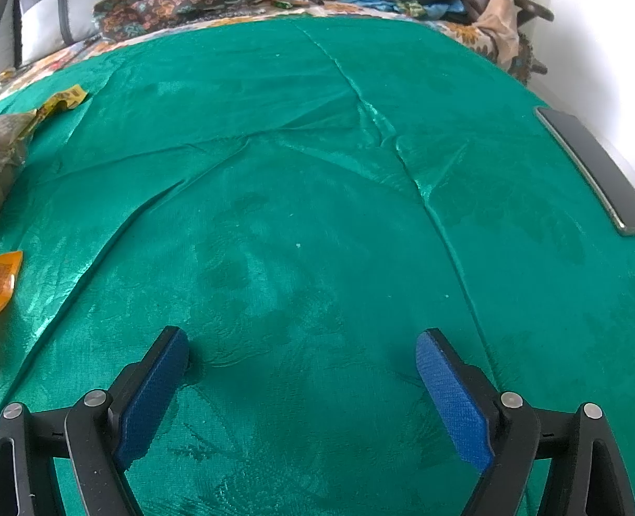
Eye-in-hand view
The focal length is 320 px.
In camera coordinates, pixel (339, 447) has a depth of 9 centimeters.
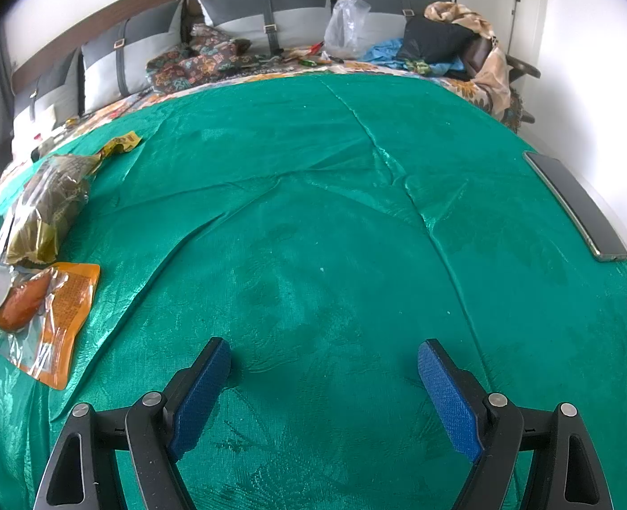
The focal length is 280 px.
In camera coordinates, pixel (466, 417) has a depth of 6 centimeters.
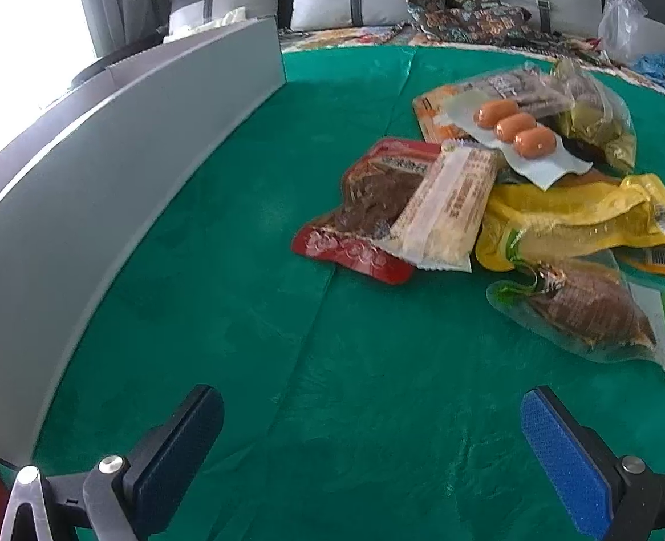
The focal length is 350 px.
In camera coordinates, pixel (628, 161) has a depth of 19 centimeters.
